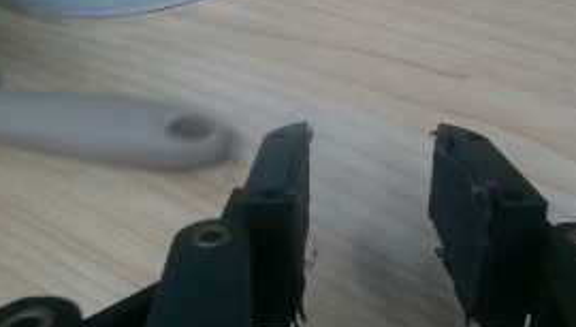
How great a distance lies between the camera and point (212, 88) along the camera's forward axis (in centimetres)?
17.0

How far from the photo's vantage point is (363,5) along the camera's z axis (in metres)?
0.179

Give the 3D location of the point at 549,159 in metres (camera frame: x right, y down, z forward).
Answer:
(0.079, -0.001, 0.134)

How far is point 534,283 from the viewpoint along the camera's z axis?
0.072m

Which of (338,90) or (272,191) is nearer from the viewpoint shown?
(272,191)

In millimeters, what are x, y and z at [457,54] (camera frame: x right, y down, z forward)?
(61, -39, 159)

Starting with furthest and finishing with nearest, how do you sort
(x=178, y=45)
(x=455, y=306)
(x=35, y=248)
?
1. (x=178, y=45)
2. (x=35, y=248)
3. (x=455, y=306)

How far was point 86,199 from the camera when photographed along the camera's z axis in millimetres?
154

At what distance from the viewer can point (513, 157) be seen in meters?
0.137

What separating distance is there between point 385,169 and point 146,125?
2.90 inches

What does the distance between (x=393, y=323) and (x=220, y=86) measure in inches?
3.92

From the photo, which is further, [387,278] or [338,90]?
[338,90]

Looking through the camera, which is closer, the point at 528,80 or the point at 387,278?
the point at 387,278

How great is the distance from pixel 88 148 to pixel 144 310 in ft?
0.304

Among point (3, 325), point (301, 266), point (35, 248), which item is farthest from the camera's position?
point (35, 248)

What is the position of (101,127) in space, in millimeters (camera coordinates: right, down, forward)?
(-56, -11, 145)

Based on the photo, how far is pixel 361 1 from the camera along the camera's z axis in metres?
0.180

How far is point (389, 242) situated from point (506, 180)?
59 millimetres

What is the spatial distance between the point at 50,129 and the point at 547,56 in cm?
16.7

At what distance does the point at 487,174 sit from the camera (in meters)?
0.077

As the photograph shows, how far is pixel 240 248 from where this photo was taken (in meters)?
0.070

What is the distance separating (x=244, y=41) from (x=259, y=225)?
118 mm

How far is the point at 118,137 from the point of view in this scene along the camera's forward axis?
5.64 inches
